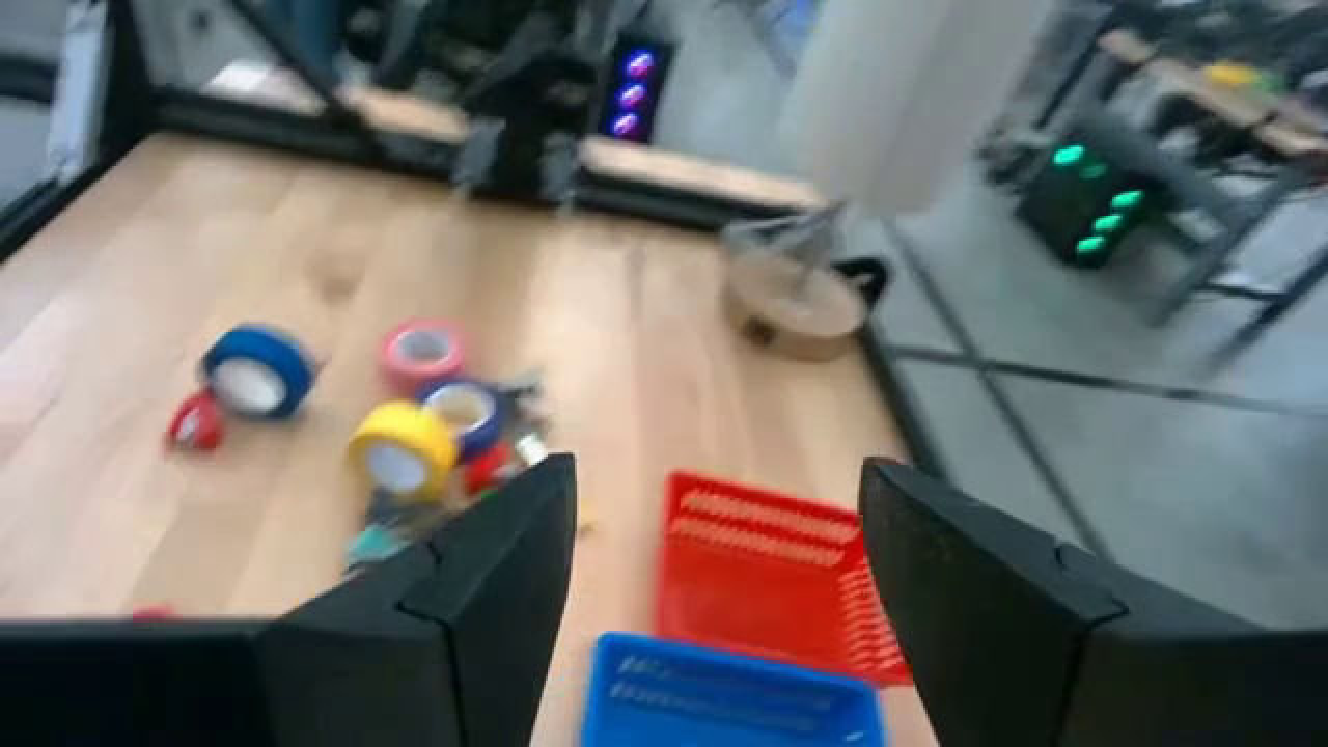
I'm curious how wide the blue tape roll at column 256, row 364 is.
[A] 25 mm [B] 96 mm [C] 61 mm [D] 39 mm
C
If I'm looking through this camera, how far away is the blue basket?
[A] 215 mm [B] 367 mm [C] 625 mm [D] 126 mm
B
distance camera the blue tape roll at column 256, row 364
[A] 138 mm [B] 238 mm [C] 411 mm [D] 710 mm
C
